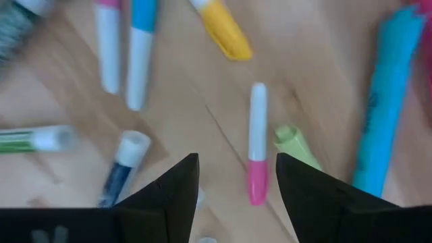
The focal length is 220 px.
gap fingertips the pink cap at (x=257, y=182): 2.0 inches
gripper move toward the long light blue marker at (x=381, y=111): right by 3.4 inches, up by 0.7 inches, forward by 1.0 inches
